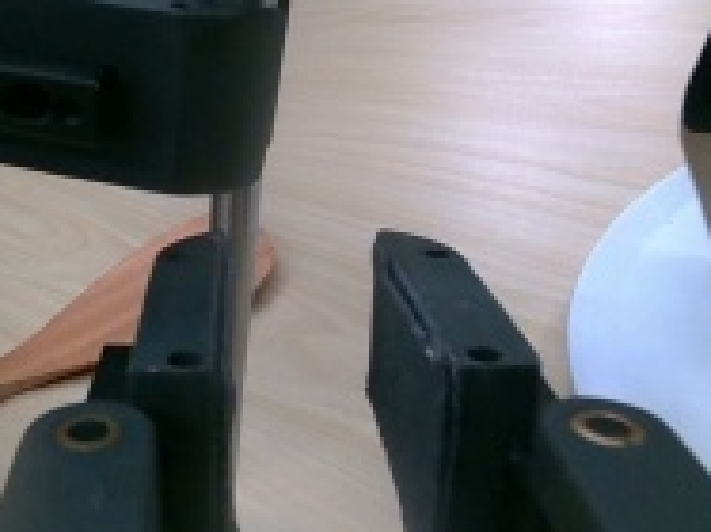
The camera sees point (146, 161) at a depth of 3.1 inches.
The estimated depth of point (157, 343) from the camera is 3.7 inches.
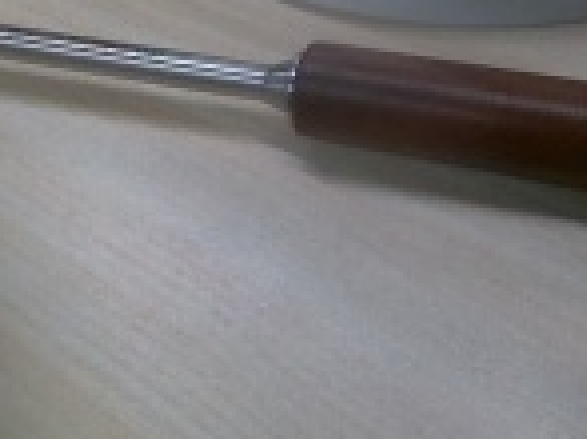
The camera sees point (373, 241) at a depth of 5.9 inches.
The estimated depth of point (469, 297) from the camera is 5.6 inches.
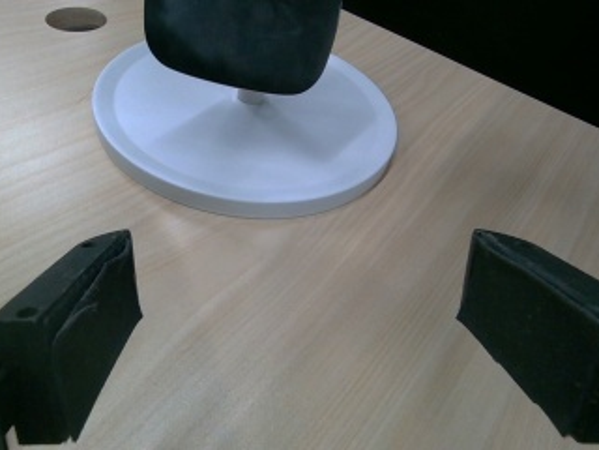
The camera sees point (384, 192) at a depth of 10.2 inches.
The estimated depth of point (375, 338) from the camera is 7.5 inches.
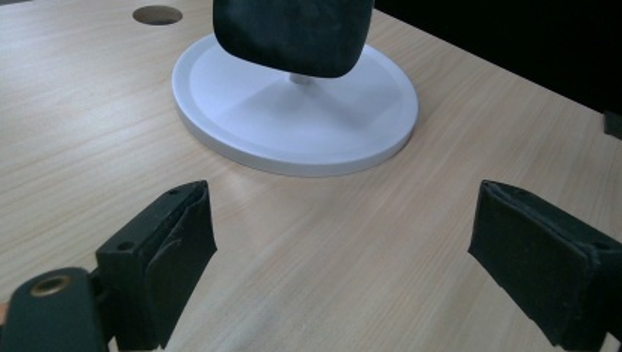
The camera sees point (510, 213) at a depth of 3.2 inches.
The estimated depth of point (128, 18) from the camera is 13.1 inches.
